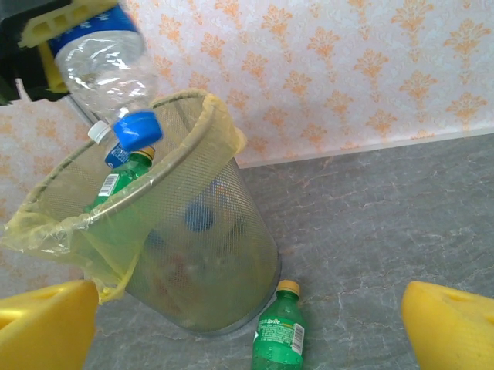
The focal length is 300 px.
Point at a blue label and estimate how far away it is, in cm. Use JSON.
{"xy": [113, 19], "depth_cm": 19.0}
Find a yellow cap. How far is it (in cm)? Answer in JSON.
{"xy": [289, 285], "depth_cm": 41.2}
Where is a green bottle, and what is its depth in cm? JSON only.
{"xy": [279, 339], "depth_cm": 34.5}
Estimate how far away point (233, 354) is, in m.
0.41
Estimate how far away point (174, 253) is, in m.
0.32
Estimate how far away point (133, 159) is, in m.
0.40
